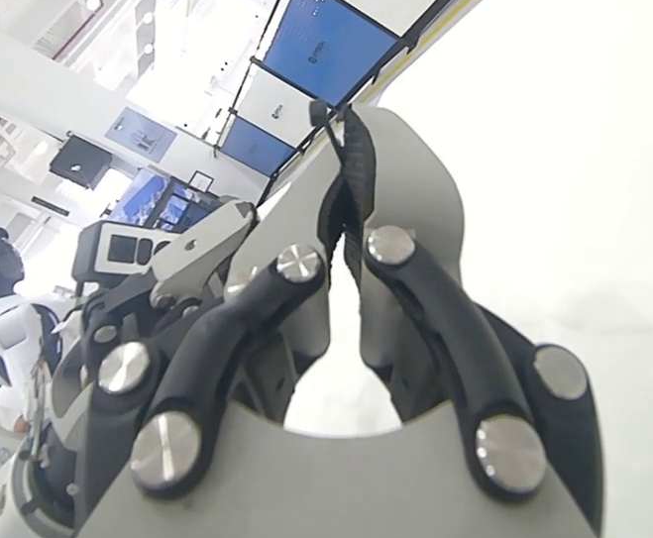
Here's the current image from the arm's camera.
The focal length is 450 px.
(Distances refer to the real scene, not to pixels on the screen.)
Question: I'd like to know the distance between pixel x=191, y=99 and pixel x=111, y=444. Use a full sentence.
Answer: A straight line from pixel x=191, y=99 to pixel x=111, y=444 would be 581.2 cm long.

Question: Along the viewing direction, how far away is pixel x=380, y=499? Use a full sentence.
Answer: Pixel x=380, y=499 is at a depth of 6.5 cm.

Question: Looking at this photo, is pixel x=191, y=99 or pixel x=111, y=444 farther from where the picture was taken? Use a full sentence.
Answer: Of pixel x=191, y=99 and pixel x=111, y=444, the one farther from the camera is pixel x=191, y=99.

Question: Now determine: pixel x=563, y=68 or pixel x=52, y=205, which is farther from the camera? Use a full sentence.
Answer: Of the pair pixel x=563, y=68 and pixel x=52, y=205, the one farther out is pixel x=52, y=205.

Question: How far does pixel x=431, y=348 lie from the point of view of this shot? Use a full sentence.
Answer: In camera coordinates, pixel x=431, y=348 has a depth of 8.1 cm.

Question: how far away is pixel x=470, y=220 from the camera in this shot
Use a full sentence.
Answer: From the viewpoint of this photo, pixel x=470, y=220 is 32.6 cm away.

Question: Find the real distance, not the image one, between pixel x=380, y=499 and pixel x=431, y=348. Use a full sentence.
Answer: The segment joining pixel x=380, y=499 and pixel x=431, y=348 has a length of 2.4 cm.

